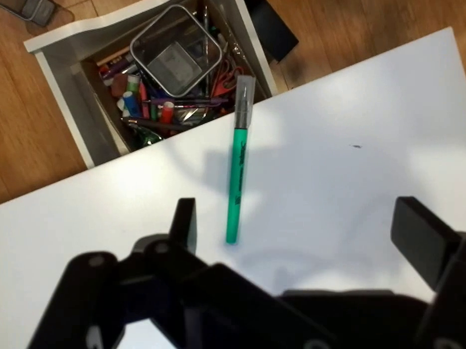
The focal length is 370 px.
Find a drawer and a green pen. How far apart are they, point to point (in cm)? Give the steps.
Drawer: pixel (65, 47), depth ~ 54.6 cm
Green pen: pixel (244, 103), depth ~ 28.4 cm
Offset across the image ~ 28.7 cm
Depth offset = 54.6 - 28.4 = 26.2 cm
Distance = sqrt(offset across the image**2 + depth offset**2) = sqrt(28.7**2 + 26.2**2) = 38.9 cm
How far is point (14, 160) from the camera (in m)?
0.98
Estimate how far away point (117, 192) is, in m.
0.29
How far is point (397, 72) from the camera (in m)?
0.30
